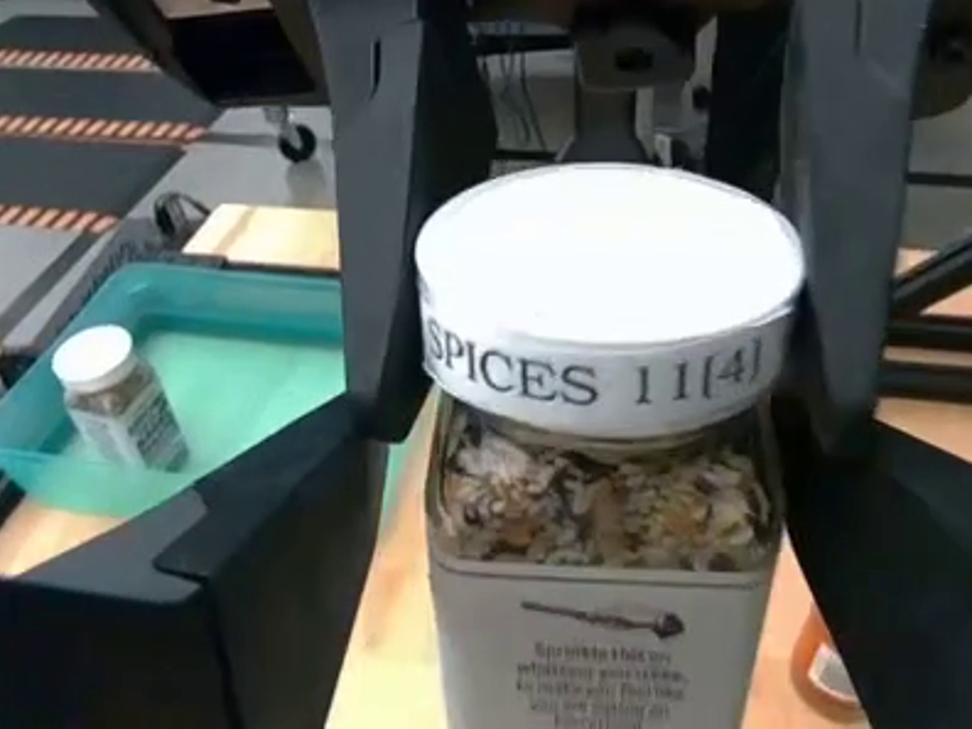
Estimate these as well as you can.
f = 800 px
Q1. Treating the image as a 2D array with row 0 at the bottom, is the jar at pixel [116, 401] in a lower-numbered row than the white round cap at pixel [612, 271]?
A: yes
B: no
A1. A

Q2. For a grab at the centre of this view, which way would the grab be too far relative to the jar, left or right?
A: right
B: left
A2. A

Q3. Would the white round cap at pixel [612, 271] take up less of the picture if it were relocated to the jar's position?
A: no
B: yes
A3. B

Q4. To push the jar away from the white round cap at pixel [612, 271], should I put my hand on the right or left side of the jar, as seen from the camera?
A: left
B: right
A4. B

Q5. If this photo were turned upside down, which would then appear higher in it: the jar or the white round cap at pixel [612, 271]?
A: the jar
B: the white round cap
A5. A

